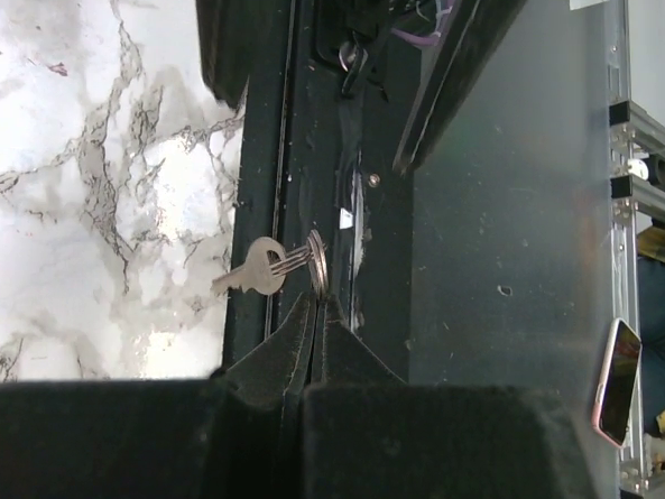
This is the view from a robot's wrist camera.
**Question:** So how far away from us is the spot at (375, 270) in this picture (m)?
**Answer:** 0.352

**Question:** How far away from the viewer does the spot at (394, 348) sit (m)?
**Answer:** 0.356

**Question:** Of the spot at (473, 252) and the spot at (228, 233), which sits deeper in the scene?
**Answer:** spot at (473, 252)

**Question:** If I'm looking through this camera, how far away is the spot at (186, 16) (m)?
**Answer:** 0.282

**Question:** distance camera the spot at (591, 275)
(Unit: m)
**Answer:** 0.560

